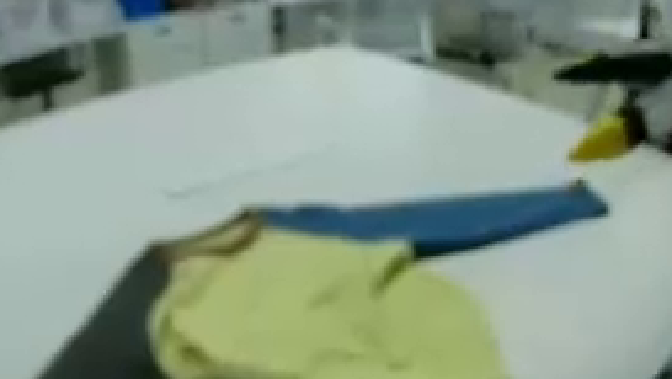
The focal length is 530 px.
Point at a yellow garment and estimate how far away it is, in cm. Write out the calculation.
Pixel: (370, 365)
Edge pixels: (156, 350), (496, 350)
Span in the image = 496 − 156 = 340 px
Physical span ≈ 28.6 cm
Depth = focal length × physical span / span in the image = 530 × 28.6 / 340 = 44.6 cm
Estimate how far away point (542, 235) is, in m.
0.585
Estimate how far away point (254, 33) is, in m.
2.599
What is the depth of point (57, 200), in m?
0.690
